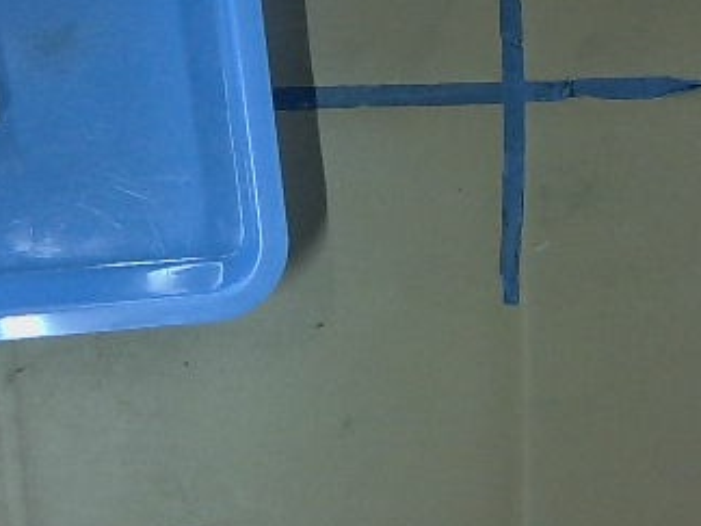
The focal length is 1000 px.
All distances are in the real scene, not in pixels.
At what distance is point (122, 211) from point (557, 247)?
0.679ft

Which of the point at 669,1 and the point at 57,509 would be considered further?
the point at 57,509

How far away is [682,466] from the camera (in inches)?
19.44

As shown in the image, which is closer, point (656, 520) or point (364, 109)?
point (364, 109)

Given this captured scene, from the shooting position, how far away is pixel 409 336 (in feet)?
1.606

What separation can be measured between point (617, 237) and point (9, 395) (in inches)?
12.05

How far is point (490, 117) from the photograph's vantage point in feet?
1.509

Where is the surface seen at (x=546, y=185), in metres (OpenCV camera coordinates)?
(0.092, -0.037, 0.465)

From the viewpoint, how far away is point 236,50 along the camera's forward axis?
433mm

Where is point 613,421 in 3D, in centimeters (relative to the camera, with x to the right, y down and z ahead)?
(13.0, 7.8, 49.1)

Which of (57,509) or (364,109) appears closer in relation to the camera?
(364,109)

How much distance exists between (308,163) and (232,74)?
55mm

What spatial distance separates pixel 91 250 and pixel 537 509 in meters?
0.253

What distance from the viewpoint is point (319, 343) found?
0.494 m

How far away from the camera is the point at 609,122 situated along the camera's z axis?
1.494 ft

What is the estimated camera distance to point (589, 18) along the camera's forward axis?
44.4cm

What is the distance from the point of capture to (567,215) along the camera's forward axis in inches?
18.42

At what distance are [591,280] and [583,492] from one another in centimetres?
10.9

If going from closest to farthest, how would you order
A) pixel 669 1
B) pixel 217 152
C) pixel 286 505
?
pixel 669 1
pixel 217 152
pixel 286 505

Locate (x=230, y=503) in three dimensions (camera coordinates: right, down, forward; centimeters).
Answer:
(-5.9, 11.9, 51.9)

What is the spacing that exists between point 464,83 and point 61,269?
0.693 ft

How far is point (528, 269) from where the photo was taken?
47.6cm

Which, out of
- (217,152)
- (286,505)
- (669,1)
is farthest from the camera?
(286,505)
